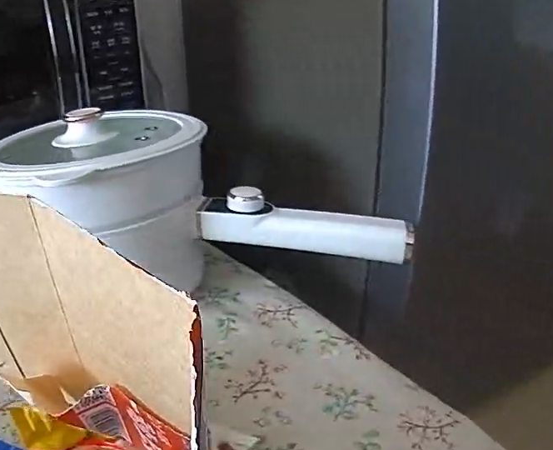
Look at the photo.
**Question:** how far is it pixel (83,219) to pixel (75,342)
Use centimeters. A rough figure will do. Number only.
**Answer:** 28

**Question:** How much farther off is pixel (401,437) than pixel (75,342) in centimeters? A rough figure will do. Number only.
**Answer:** 21

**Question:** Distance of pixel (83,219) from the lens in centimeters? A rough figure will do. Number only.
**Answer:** 42

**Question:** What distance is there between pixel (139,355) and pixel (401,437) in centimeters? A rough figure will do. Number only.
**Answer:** 29

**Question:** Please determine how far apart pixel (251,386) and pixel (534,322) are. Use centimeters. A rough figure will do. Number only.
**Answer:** 58

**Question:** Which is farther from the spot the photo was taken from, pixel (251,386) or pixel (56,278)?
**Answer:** pixel (251,386)

